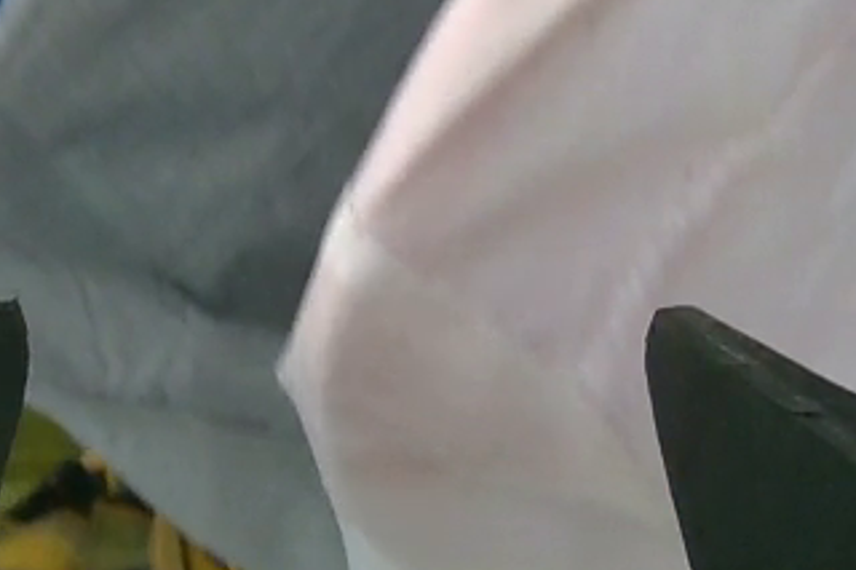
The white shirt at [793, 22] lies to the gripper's right.
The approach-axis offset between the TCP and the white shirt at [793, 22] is 3.4 inches.
